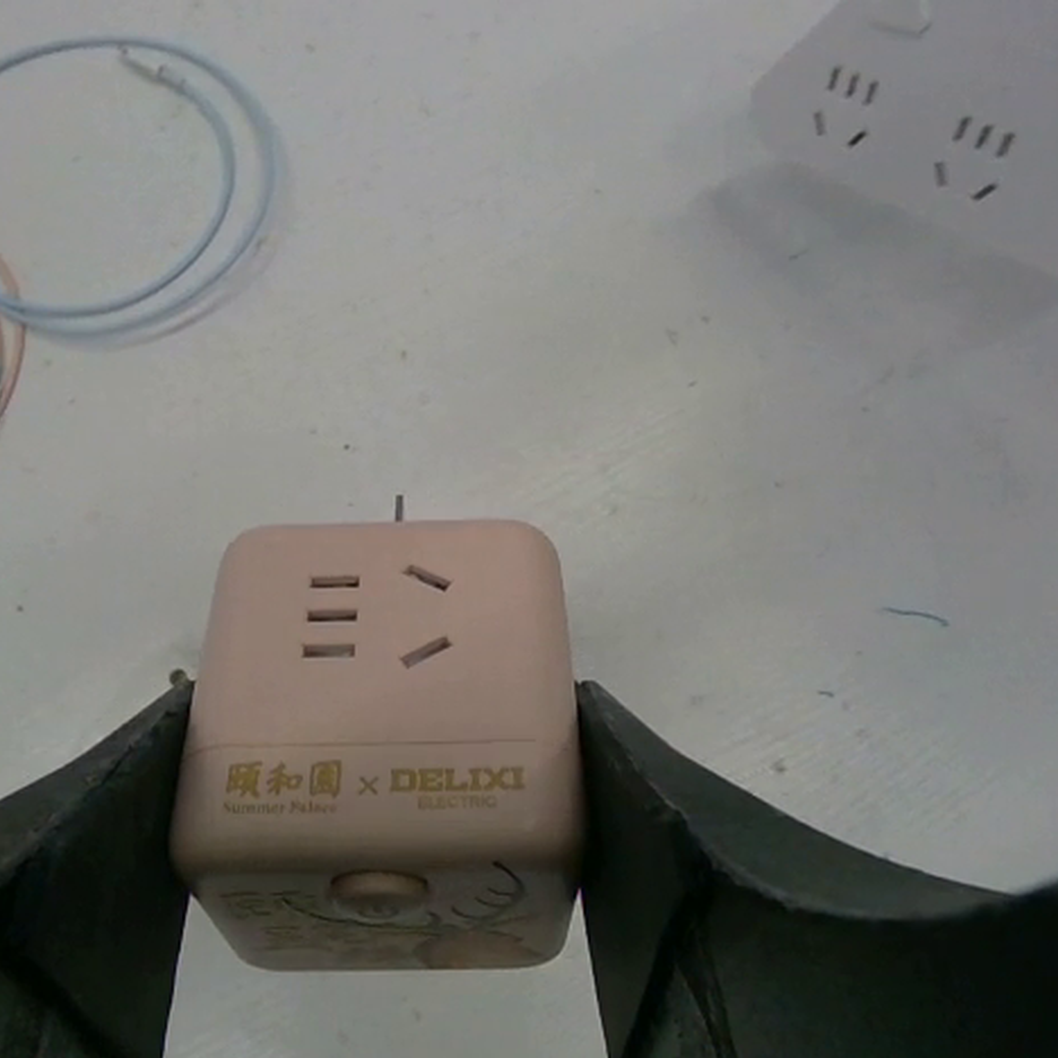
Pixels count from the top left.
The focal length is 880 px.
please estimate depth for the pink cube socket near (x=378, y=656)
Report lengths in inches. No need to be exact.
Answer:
5
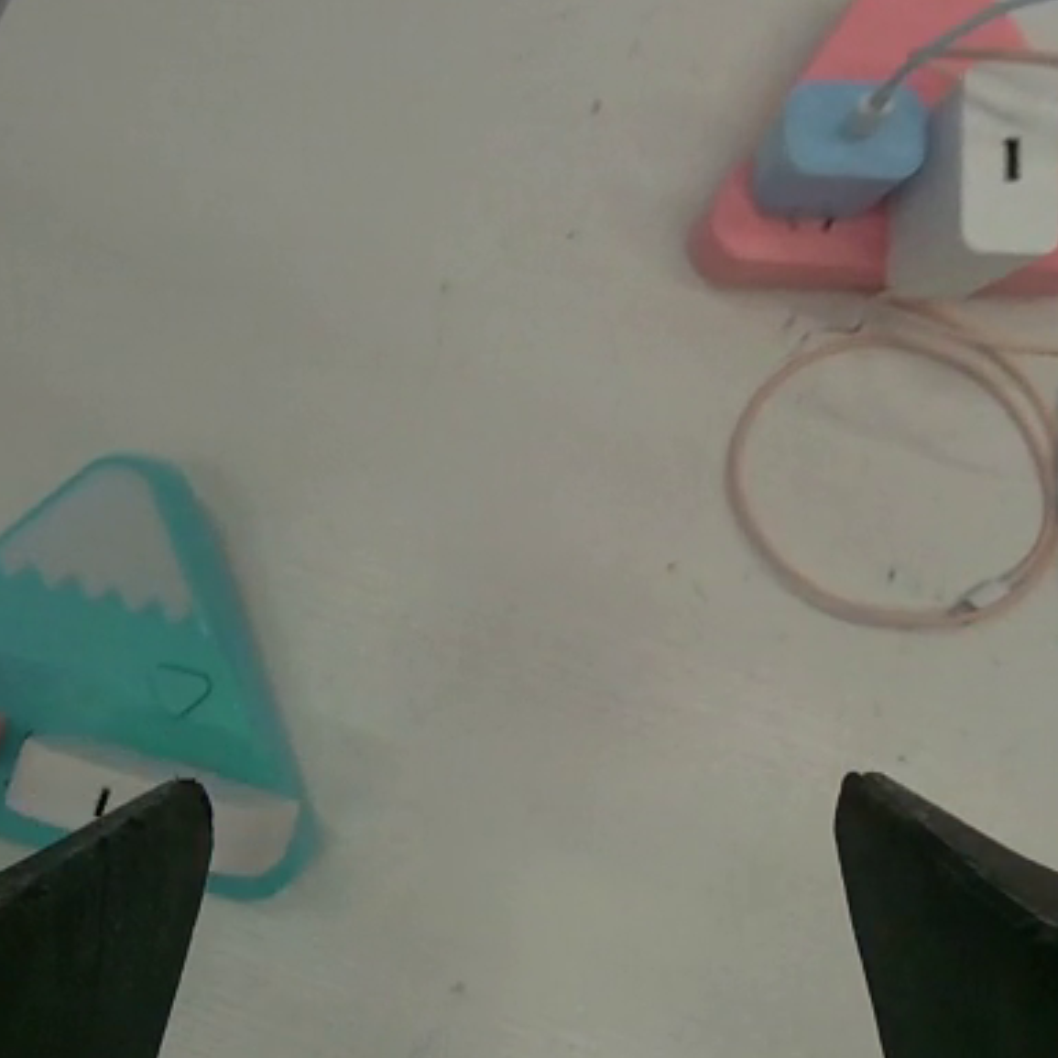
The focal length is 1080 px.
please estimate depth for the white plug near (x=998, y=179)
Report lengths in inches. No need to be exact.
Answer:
12
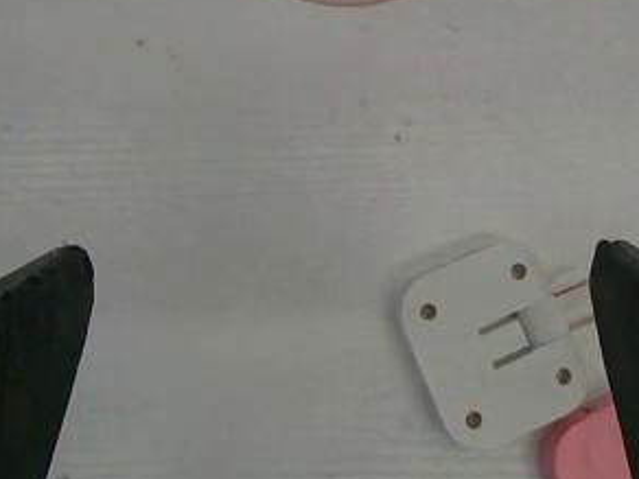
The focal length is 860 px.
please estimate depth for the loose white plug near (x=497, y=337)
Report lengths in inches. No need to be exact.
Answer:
12
